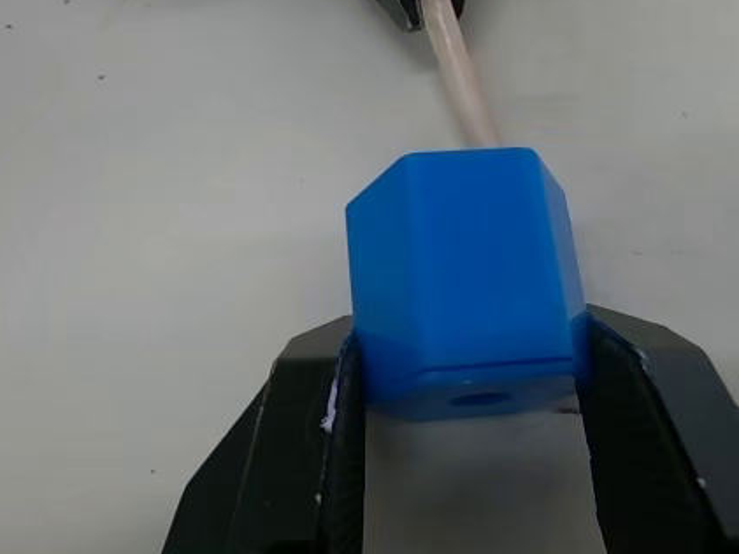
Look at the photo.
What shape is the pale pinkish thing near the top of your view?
Long, thin and rod-like
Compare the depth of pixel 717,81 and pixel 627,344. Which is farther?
Pixel 717,81
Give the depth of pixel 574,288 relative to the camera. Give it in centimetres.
Around 8.5cm
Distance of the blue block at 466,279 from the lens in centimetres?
Around 7.9cm
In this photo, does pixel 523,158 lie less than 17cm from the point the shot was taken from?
Yes
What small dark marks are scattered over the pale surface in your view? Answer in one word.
Specks
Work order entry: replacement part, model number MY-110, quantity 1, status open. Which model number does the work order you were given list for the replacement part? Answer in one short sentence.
The model number listed is MY-110.
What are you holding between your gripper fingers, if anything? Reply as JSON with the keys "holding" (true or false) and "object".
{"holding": true, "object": "blue faceted block"}
